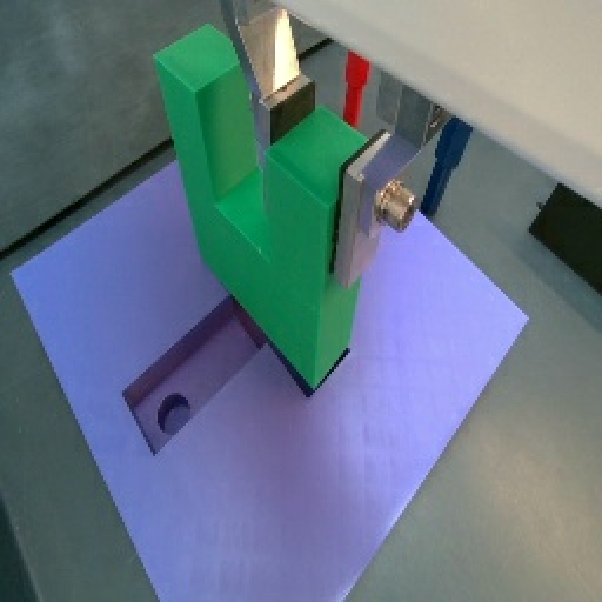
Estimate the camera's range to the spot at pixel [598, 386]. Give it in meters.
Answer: Roughly 0.271 meters
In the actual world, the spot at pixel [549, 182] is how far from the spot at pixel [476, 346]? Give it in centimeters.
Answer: Roughly 22.7 centimeters
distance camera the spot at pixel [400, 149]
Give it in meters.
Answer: Roughly 0.108 meters
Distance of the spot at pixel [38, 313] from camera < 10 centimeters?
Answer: No
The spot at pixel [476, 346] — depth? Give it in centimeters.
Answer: Roughly 21.8 centimeters
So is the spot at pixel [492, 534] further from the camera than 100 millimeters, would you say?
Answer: Yes
